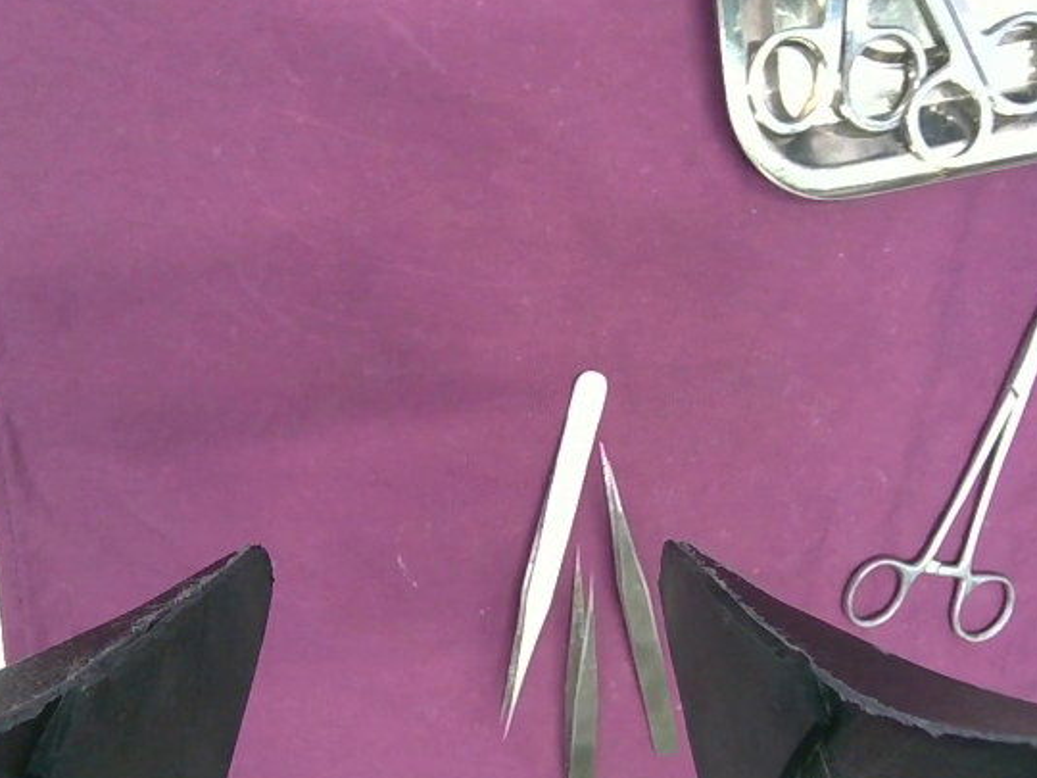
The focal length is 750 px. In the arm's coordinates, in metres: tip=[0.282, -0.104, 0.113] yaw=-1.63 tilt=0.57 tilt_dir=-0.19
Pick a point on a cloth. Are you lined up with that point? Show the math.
Cloth: at (306, 229)
Where the gripper would land: (453, 421)
Gap right in the image: about -0.042 m
Gap up in the image: about 0.061 m
Image right, in the arm's axes = (cos(yaw), sin(yaw)) = (cos(-1.63), sin(-1.63)) = (-0.059, -0.998)
Image up, in the arm's axes = (-sin(yaw), cos(yaw)) = (0.998, -0.059)
Move = gap right * image right + gap up * image up = -0.042 * (-0.059, -0.998) + 0.061 * (0.998, -0.059) = (0.063, 0.038) m
Target = tip + move = (0.282, -0.104) + (0.063, 0.038) = (0.345, -0.066) m
Length of the move = sqrt(0.063^2 + 0.038^2) = 0.074 m
Lined up (within 0.02 m)? 0.074 >= 0.02, so no
